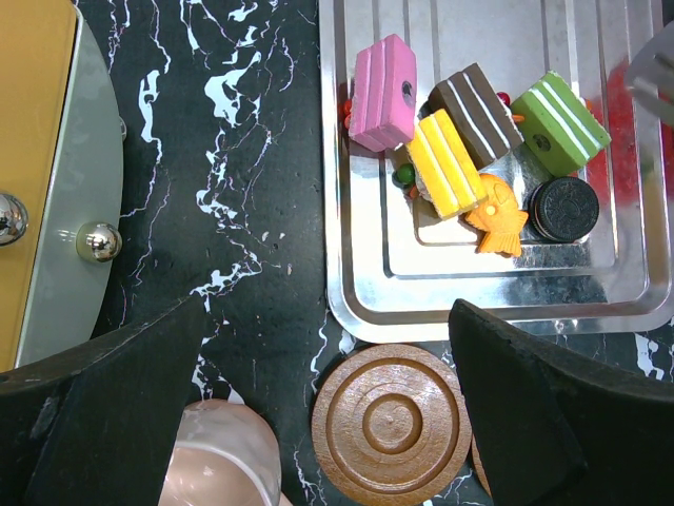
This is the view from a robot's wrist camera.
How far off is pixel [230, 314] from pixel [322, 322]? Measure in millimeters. 64 mm
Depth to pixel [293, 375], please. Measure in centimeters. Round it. 28 cm
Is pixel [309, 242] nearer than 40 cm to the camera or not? yep
